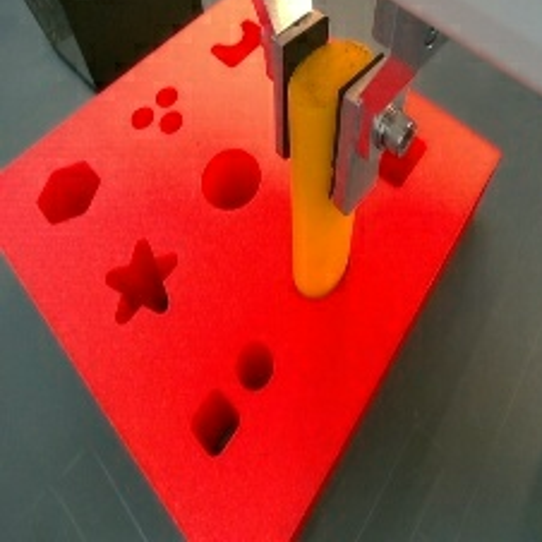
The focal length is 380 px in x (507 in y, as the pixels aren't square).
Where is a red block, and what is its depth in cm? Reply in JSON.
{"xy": [164, 279], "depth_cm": 20.4}
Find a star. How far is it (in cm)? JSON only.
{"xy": [140, 284], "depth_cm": 20.8}
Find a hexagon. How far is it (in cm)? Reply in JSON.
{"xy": [68, 190], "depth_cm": 23.3}
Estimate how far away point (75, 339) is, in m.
0.18
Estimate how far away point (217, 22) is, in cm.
28.7
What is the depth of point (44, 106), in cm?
32.2
